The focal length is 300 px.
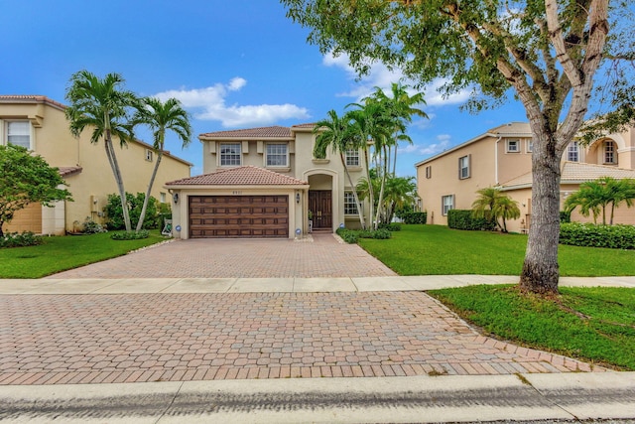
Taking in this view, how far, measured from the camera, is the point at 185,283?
7.09m

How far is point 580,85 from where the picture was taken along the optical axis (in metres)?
4.90

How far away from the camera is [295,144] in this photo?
20.1 m

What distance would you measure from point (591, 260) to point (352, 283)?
27.5 feet

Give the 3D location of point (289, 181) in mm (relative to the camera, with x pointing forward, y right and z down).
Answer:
(16453, -1552, -1688)

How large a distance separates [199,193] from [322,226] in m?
8.34

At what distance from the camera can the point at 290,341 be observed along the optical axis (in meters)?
4.11

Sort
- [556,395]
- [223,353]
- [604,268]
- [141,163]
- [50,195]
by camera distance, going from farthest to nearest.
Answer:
[141,163] > [50,195] > [604,268] > [223,353] > [556,395]

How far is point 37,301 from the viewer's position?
227 inches

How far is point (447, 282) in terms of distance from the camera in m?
6.97

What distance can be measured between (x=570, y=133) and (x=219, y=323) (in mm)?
6566

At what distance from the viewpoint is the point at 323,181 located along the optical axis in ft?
68.0

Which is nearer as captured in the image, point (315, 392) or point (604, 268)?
point (315, 392)

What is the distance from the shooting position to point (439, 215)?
2680cm

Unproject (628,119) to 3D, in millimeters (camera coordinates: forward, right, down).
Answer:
(6398, 6637, -1969)

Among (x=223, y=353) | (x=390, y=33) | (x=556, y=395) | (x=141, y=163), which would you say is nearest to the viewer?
(x=556, y=395)

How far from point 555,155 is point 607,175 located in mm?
16842

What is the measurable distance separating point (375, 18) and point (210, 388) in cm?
741

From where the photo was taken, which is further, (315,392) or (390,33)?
(390,33)

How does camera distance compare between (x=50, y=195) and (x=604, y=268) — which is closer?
(x=604, y=268)

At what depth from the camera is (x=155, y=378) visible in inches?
126

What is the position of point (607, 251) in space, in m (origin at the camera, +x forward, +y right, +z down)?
(11.38, 11.01, 1.51)

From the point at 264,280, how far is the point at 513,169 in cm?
1916
